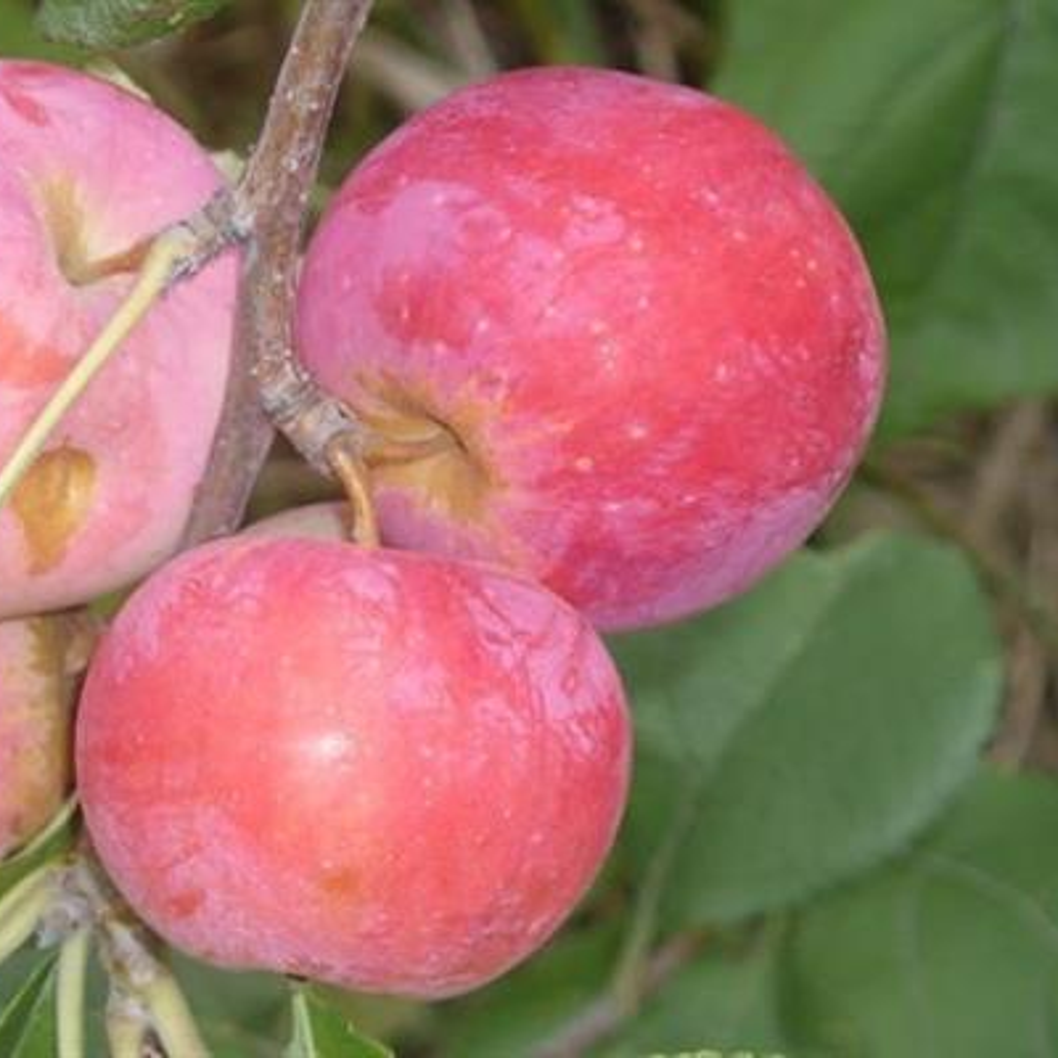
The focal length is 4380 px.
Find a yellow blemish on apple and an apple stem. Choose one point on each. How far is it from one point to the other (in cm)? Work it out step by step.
Yellow blemish on apple: at (54, 503), depth ≈ 43.3 cm
Apple stem: at (67, 395), depth ≈ 41.2 cm
Difference across the image ≈ 1.0 cm
Depth difference = 43.3 - 41.2 = 2.1 cm
Total distance = √(difference across the image² + depth difference²) = √(1.0² + 2.1²) = 2.3 cm
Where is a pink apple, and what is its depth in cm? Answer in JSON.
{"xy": [596, 339], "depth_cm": 41.6}
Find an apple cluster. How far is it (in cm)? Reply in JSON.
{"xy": [284, 654], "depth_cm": 40.4}
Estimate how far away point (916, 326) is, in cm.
59.0
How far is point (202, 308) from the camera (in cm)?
43.6
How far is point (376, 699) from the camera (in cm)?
40.3
